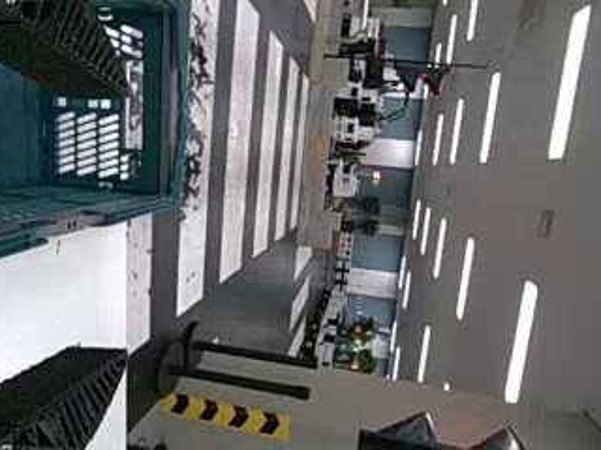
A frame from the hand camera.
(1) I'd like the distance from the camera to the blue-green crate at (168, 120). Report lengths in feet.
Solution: 1.3
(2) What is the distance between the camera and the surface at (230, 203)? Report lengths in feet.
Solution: 10.8
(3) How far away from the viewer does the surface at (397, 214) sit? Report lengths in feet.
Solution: 47.6
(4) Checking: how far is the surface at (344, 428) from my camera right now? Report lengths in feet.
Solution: 7.9
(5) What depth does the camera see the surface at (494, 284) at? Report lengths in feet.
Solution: 16.2
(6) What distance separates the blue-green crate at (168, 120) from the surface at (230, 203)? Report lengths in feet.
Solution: 9.7
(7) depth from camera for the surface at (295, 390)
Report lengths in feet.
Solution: 7.7
